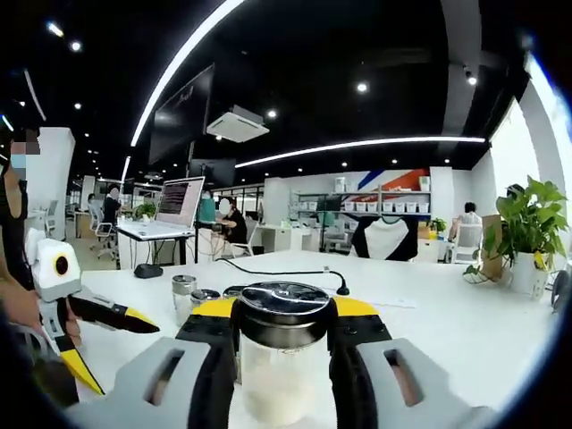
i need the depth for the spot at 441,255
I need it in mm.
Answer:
1900 millimetres.
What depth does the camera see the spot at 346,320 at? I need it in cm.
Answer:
7.5 centimetres.
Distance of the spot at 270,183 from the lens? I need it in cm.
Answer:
601.1 centimetres.
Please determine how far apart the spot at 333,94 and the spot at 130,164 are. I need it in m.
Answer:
6.288 metres.
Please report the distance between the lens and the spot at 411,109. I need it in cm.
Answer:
234.0 centimetres.
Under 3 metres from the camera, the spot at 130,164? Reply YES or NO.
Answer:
NO.
